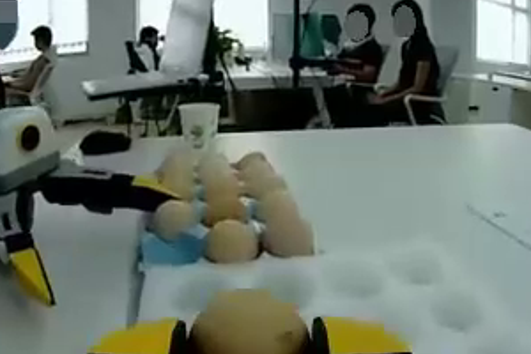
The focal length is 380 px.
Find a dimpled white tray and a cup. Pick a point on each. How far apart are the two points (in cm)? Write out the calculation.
Dimpled white tray: at (406, 296), depth ≈ 22.1 cm
Cup: at (197, 115), depth ≈ 62.8 cm
Gap in the image plane ≈ 24.5 cm
Depth gap = 62.8 - 22.1 = 40.7 cm
Total distance = √(gap in the image plane² + depth gap²) = √(24.5² + 40.7²) = 47.5 cm
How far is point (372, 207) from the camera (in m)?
0.433
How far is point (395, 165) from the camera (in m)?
0.590
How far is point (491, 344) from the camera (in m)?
0.165
